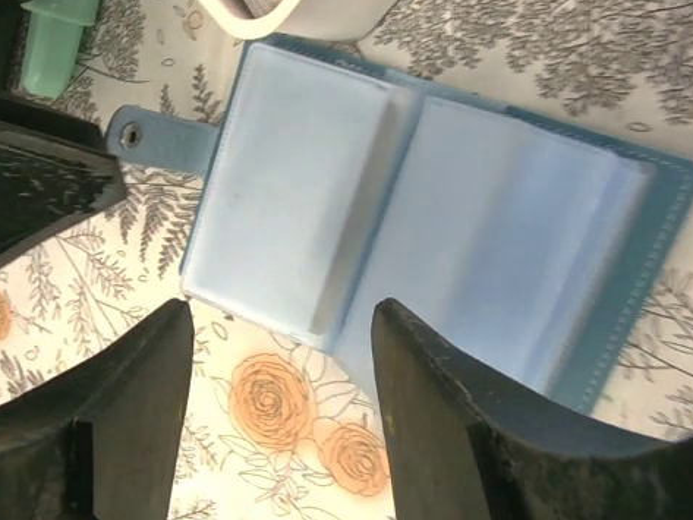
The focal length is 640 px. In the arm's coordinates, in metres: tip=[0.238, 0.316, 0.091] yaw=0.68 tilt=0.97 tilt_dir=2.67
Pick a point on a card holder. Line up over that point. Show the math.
Card holder: at (396, 188)
Spot straight below the gripper: (392, 286)
Error right in the image ≈ 0.001 m
Error up in the image ≈ 0.033 m
Image right, in the arm's axes = (cos(yaw), sin(yaw)) = (cos(0.68), sin(0.68)) = (0.778, 0.629)
Image up, in the arm's axes = (-sin(yaw), cos(yaw)) = (-0.629, 0.778)
Move = error right * image right + error up * image up = 0.001 * (0.778, 0.629) + 0.033 * (-0.629, 0.778) = (-0.020, 0.026) m
Goal = tip + move = (0.238, 0.316) + (-0.020, 0.026) = (0.218, 0.342) m
Length of the move = sqrt((-0.020)^2 + 0.026^2) = 0.033 m
Lined up to begin with (within 0.02 m)? 0.033 >= 0.02, so no
